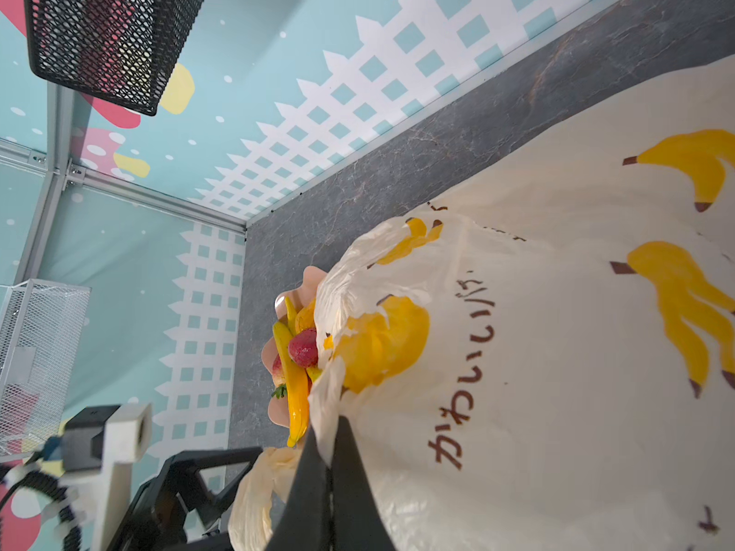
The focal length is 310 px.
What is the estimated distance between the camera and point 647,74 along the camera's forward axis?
306 millimetres

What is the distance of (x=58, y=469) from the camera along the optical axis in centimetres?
18.7

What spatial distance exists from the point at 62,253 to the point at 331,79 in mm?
635

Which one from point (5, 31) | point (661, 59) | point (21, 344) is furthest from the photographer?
point (21, 344)

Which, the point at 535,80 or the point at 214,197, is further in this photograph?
the point at 214,197

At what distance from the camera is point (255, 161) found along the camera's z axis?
616 millimetres

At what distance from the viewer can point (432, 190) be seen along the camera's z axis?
438mm

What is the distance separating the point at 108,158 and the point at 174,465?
2.060 ft

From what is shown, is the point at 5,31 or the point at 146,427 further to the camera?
the point at 5,31

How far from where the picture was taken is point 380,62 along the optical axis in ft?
1.389

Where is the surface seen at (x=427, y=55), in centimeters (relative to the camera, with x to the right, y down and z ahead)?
(7.9, -28.0, 41.9)

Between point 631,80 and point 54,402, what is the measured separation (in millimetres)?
865

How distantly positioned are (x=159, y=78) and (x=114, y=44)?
33 mm

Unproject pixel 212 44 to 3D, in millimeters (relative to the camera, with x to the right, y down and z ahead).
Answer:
(-208, -290, 380)

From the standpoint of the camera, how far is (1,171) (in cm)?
50.9

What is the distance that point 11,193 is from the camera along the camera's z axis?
1.695ft

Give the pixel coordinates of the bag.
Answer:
[567, 334]

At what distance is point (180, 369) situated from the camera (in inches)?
28.01
